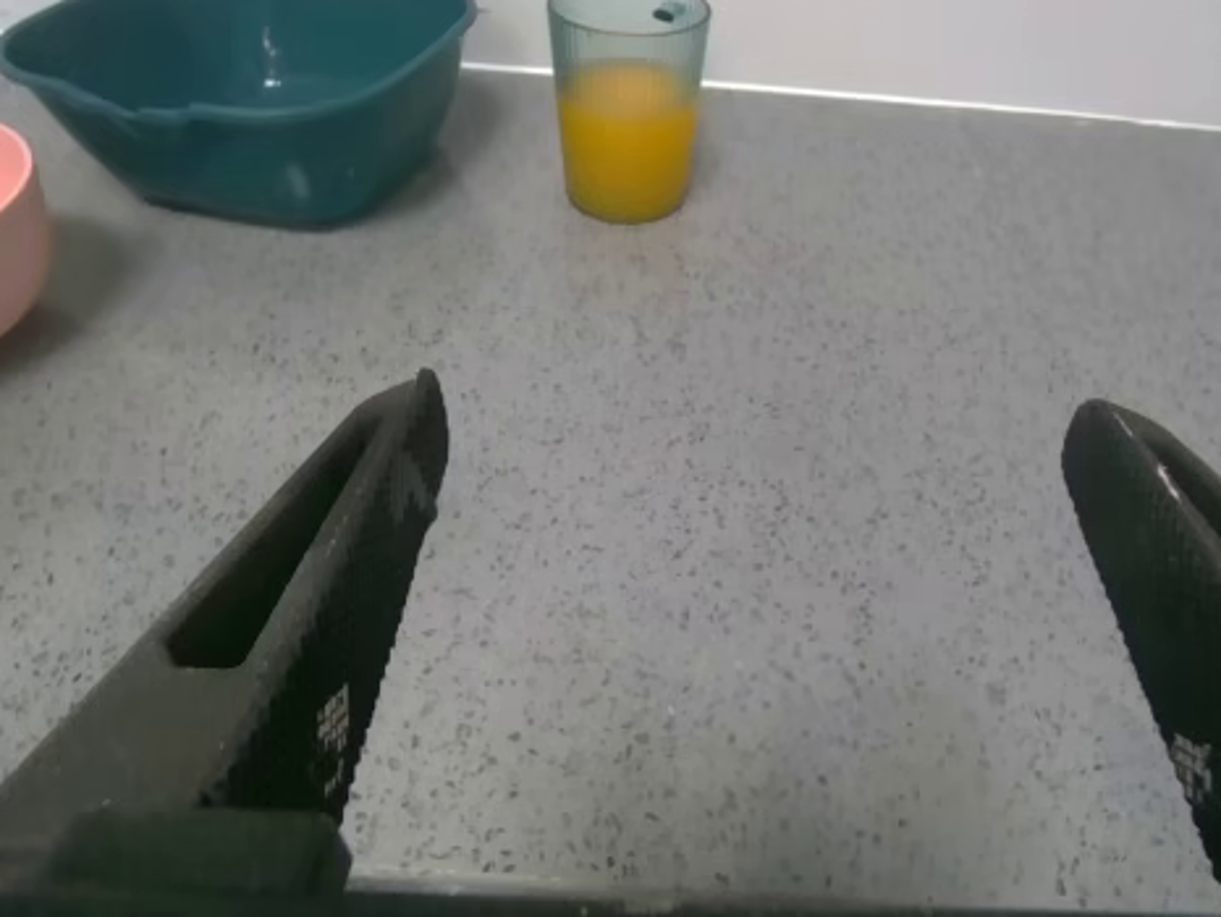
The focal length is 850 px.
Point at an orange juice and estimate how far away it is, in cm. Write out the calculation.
Location: (627, 103)
Opposite edges: (627, 64), (627, 221)
Apparent size = 221 − 64 = 157 px
Real size ≈ 8.6 cm
Depth = focal length × real size ÷ apparent size = 850 × 8.6 ÷ 157 = 46.6 cm
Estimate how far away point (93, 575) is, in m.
0.305
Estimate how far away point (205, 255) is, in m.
0.446
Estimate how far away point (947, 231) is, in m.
0.504
